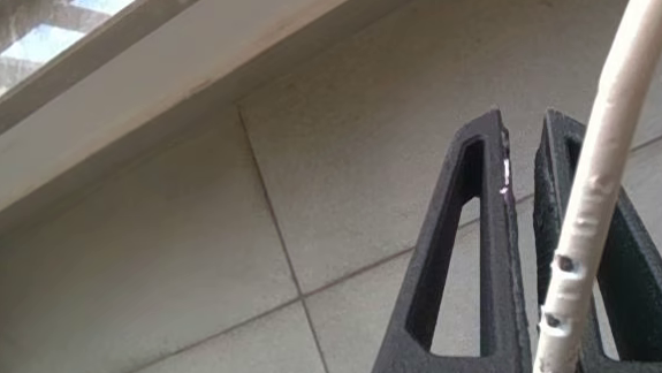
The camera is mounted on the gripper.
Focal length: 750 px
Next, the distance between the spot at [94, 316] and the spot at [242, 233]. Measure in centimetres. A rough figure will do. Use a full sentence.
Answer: The spot at [94, 316] and the spot at [242, 233] are 28 centimetres apart.
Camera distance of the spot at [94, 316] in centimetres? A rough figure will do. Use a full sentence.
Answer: The depth of the spot at [94, 316] is 107 centimetres.
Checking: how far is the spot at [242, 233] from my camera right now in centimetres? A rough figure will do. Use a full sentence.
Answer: The range from the camera to the spot at [242, 233] is 94 centimetres.
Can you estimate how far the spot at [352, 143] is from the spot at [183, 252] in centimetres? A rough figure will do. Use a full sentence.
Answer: As the crow flies, the spot at [183, 252] to the spot at [352, 143] is 28 centimetres.
